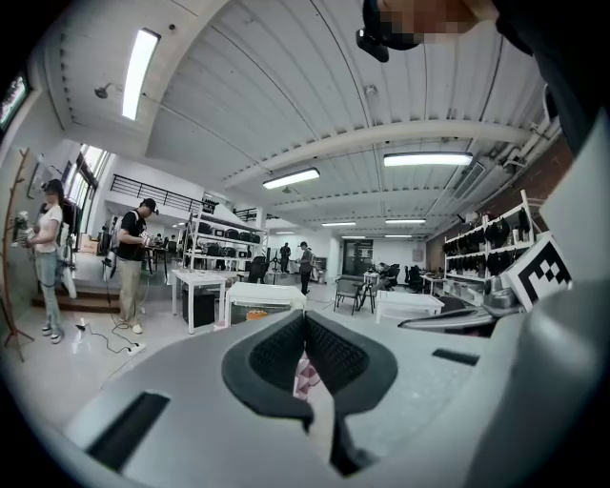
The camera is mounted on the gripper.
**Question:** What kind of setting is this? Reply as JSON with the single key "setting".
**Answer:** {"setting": "a large indoor workspace"}

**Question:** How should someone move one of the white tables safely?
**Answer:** Clear it first, then lift both ends.

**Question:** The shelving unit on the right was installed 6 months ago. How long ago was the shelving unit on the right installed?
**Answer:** It was installed 6 months ago.

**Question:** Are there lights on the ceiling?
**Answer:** Yes, there are several long lights on the ceiling.

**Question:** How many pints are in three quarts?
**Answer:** Six pints.

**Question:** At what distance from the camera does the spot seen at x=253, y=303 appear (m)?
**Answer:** 0.7 meters.

